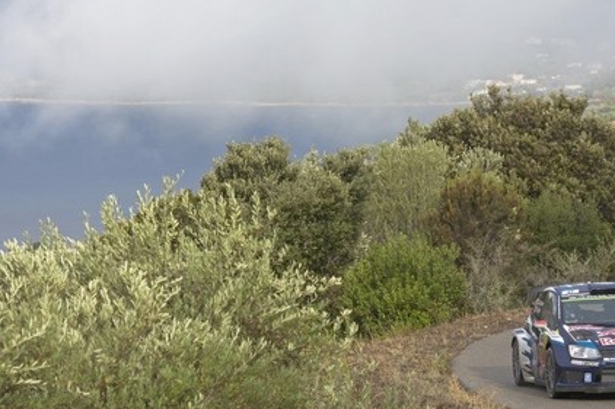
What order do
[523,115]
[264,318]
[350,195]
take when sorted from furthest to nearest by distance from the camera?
[523,115]
[350,195]
[264,318]

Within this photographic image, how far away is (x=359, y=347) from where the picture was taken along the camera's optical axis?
2165 centimetres

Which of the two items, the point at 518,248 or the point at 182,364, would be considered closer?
the point at 182,364

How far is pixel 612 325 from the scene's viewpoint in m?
17.2

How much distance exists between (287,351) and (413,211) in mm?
37770

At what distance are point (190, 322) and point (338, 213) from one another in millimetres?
33576

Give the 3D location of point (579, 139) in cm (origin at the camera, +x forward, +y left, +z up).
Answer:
(5567, -1154, 278)

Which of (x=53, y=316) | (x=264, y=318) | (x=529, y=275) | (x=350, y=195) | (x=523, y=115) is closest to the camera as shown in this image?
(x=53, y=316)

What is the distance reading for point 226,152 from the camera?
151ft

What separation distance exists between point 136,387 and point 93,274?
225cm

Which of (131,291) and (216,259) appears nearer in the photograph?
(131,291)

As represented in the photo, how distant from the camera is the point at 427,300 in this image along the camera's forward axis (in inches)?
1135

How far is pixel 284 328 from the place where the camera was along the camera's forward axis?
8712 millimetres

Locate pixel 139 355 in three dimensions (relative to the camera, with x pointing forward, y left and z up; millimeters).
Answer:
(7073, 893, -804)

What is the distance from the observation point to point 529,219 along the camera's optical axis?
43697 mm

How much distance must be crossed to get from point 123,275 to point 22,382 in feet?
4.82

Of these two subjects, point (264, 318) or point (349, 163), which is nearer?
point (264, 318)

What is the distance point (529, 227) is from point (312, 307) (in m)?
35.1

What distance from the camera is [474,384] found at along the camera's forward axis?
1885cm

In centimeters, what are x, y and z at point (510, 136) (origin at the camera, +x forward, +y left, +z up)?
(5624, -870, 293)

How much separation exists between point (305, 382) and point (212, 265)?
1.01 metres

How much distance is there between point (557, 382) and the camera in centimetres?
1710

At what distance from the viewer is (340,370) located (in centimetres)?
901
